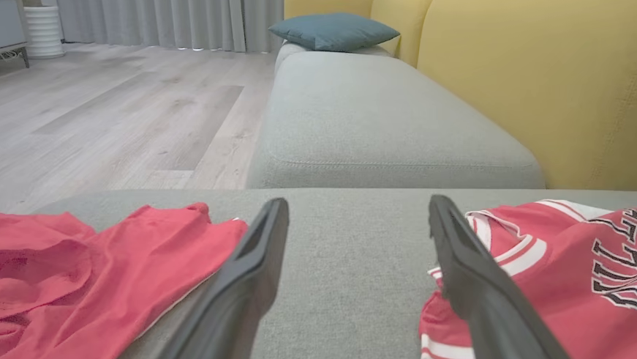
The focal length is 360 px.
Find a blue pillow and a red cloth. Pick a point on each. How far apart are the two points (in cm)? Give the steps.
Blue pillow: pixel (335, 31), depth ≈ 161.2 cm
Red cloth: pixel (36, 291), depth ≈ 24.0 cm
Gap across the image ≈ 75.0 cm
Depth gap = 161.2 - 24.0 = 137.2 cm
Total distance = sqrt(gap across the image^2 + depth gap^2) = sqrt(75.0^2 + 137.2^2) = 156.4 cm
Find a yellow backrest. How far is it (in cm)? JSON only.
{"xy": [614, 67], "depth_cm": 58.7}
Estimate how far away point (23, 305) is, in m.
0.227
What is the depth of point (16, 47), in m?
2.199
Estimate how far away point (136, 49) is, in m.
3.164
